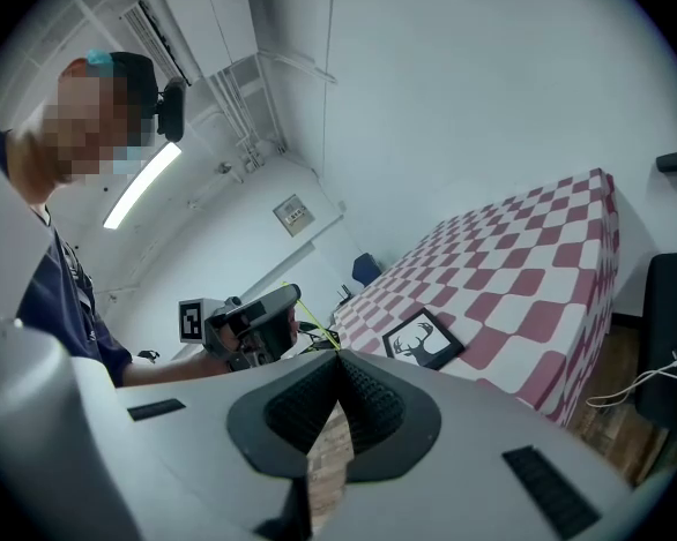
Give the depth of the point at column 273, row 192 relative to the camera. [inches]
102.9in.

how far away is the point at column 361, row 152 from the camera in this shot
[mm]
1322mm.

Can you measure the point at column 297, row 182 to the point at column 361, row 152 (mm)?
1644mm.

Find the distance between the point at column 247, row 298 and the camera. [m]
2.661m.

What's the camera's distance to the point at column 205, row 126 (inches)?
55.3in.

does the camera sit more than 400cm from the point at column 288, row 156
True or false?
False.

